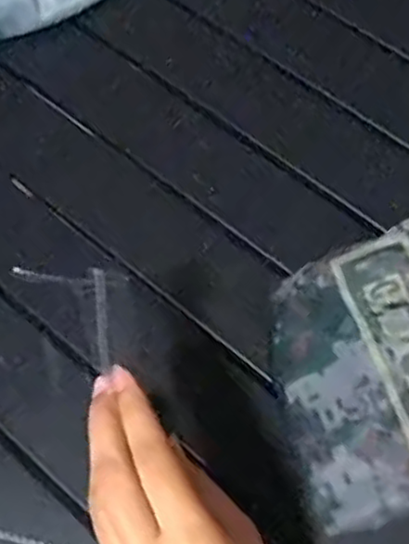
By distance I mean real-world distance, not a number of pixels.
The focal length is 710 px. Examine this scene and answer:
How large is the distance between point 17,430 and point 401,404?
20.5cm

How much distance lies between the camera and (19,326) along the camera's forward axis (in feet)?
1.354

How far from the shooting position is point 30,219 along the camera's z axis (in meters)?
0.450

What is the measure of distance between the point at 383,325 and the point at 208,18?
0.285 m

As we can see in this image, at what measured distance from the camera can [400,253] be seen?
0.327 meters

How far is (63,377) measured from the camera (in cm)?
39.5

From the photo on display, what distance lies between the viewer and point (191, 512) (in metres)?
0.277

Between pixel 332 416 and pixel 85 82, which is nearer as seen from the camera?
pixel 332 416

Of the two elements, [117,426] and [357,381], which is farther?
[357,381]

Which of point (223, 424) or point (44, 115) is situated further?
point (44, 115)

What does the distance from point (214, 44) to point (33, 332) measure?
0.235m

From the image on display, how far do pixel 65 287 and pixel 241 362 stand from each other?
114 mm

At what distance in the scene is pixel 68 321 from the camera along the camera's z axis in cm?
40.9

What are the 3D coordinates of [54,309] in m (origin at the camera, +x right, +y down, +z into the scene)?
(-0.087, 0.023, 0.415)

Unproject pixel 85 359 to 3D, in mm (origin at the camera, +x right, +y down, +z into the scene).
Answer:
(-67, 50, 399)

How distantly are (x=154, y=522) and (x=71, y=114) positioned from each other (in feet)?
0.992

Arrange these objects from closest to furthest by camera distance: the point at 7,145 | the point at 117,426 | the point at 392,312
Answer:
the point at 117,426, the point at 392,312, the point at 7,145

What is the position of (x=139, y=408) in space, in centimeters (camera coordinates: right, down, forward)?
(-2.7, 5.8, 29.7)

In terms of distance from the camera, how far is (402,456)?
1.054 ft

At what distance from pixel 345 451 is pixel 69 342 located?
0.551 ft

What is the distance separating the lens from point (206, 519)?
279mm

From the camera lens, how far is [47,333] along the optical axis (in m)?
0.408

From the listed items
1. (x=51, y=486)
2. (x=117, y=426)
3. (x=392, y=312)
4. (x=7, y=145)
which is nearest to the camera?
(x=117, y=426)
